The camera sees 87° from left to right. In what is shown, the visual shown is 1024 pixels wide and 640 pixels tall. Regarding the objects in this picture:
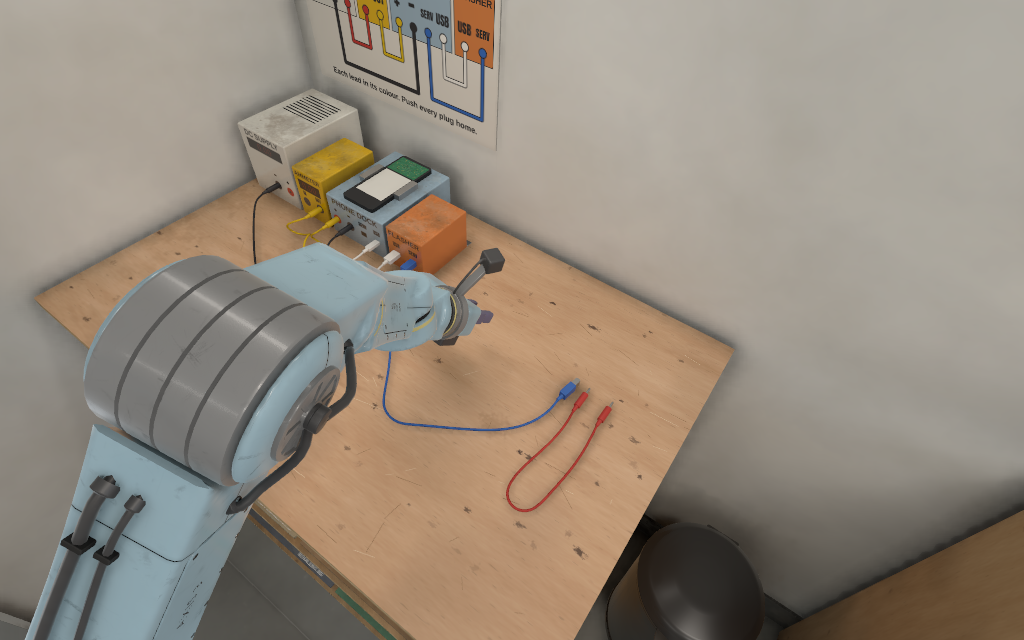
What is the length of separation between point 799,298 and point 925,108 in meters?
0.288

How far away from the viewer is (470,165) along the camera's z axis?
1009 mm

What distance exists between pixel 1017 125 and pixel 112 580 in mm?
810

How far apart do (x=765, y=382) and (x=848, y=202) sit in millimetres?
353

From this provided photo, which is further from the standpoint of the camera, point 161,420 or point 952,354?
point 952,354

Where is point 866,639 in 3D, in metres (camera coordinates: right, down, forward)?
(0.621, 0.560, 0.944)

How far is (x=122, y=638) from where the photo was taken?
291mm

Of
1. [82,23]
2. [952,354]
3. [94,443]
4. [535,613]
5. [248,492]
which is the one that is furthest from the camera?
[82,23]

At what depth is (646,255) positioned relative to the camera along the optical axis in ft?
2.928

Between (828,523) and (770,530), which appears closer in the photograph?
(828,523)

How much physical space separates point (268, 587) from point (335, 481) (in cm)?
87.0

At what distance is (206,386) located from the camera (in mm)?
241

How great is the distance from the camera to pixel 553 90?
0.806 meters

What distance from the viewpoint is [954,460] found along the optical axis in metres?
0.787

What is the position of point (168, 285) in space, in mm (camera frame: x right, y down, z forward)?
(-161, -16, 253)

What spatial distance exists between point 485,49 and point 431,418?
565 mm

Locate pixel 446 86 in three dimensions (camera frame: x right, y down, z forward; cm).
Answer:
(-11.2, -39.9, 92.1)

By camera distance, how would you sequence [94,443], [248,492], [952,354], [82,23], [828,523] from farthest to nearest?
[828,523] → [82,23] → [952,354] → [248,492] → [94,443]

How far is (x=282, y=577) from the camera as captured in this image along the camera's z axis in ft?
4.467

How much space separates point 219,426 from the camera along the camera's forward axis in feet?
0.791

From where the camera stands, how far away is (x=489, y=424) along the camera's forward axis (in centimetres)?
77.4

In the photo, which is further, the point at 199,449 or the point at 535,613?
the point at 535,613

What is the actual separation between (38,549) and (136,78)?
98.3cm
